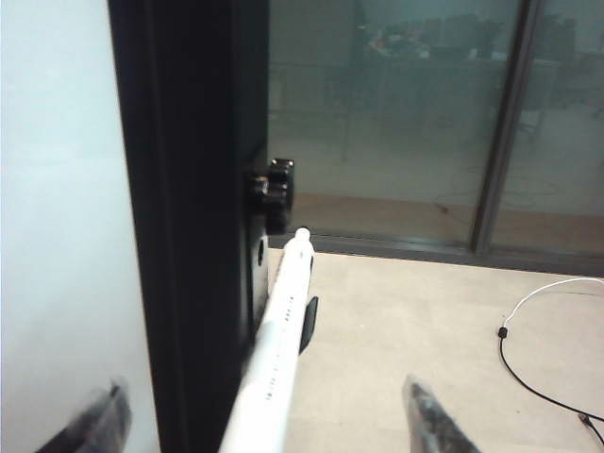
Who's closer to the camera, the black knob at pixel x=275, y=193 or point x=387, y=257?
black knob at pixel x=275, y=193

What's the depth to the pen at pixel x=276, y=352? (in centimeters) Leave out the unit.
13.0

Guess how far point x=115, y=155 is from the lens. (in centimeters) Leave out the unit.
12.6

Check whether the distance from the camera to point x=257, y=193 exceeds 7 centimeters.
yes

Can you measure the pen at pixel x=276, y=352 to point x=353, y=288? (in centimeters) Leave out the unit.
159.2

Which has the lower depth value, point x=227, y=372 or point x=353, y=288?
point x=227, y=372

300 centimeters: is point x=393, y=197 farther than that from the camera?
no

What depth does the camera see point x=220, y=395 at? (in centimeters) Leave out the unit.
14.1

